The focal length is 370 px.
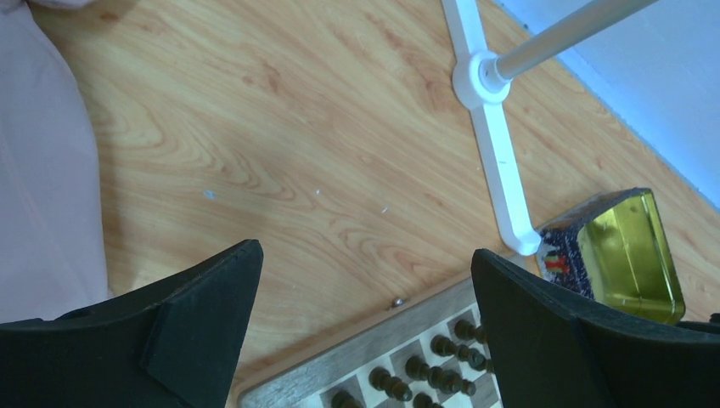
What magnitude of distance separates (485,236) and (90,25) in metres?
0.37

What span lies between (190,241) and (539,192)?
373 mm

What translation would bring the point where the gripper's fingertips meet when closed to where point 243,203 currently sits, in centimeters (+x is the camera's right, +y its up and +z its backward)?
(-9.1, 2.2, -12.5)

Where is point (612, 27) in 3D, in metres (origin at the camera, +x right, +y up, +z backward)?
(0.297, 0.217, -0.437)

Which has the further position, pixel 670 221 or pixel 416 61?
pixel 670 221

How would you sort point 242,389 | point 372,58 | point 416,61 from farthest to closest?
point 416,61
point 372,58
point 242,389

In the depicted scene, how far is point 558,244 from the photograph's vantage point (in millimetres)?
389

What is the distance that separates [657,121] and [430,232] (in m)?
0.44

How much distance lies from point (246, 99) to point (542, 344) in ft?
0.87

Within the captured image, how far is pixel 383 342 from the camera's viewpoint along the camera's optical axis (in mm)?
287

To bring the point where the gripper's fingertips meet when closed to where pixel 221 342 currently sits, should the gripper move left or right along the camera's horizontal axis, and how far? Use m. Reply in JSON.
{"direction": "left", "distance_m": 0.044}

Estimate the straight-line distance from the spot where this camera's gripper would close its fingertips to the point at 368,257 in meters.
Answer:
0.17

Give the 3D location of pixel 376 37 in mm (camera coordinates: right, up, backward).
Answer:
(10, 161, -346)

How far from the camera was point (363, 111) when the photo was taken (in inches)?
13.04

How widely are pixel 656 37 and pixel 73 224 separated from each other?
59.3 cm

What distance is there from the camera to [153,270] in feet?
0.80

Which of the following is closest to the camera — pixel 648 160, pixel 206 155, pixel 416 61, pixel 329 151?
pixel 206 155

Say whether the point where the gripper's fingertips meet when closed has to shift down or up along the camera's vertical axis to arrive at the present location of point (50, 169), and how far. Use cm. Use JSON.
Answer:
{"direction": "up", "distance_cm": 3.8}

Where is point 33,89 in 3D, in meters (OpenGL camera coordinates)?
(-0.169, 0.060, -0.184)

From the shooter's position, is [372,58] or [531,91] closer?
[372,58]

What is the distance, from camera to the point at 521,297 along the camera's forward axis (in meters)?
0.10

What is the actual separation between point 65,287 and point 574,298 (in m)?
0.22

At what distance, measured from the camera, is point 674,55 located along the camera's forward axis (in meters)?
0.44

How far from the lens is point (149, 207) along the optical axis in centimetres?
24.6

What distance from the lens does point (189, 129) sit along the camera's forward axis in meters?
0.26

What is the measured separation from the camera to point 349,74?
32.8 cm

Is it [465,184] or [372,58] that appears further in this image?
[465,184]
